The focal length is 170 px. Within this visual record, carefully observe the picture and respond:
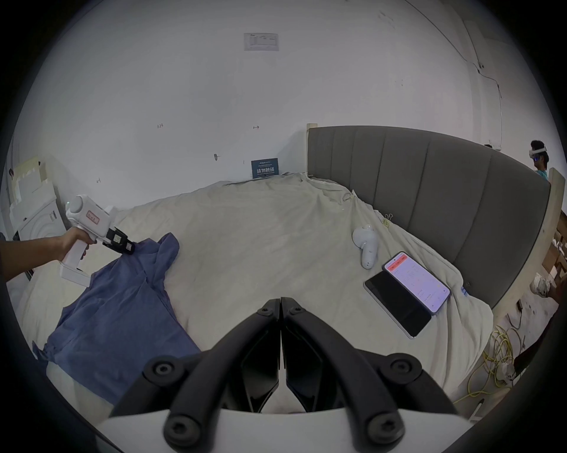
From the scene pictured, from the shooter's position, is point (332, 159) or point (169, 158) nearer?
point (332, 159)

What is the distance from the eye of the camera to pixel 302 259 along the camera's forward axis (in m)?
0.37

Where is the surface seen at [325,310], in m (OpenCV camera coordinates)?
(0.073, 0.146, 0.263)

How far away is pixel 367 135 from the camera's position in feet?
1.55

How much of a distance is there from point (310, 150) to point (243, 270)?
0.85 metres

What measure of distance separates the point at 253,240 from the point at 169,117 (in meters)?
0.99

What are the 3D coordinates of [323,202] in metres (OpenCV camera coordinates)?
(0.144, -0.089, 0.590)

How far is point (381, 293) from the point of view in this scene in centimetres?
27.4

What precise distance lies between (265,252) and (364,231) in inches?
9.76

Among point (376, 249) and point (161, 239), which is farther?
point (161, 239)

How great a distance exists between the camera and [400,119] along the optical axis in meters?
1.12

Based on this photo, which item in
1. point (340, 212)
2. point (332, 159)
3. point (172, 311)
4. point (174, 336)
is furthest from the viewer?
point (332, 159)

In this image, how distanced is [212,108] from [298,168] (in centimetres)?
70.5

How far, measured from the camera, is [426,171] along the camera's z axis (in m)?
0.29

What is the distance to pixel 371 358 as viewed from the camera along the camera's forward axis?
4.8cm

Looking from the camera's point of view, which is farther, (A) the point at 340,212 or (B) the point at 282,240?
(A) the point at 340,212

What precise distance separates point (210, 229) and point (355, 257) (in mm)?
418

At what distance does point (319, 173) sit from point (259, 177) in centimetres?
43.0

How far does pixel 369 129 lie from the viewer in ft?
1.51

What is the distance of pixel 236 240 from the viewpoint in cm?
43.8

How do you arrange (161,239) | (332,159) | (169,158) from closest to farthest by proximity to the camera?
(161,239) < (332,159) < (169,158)

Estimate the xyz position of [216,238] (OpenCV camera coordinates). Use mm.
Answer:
(-189, 32, 452)

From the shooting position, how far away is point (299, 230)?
1.506ft
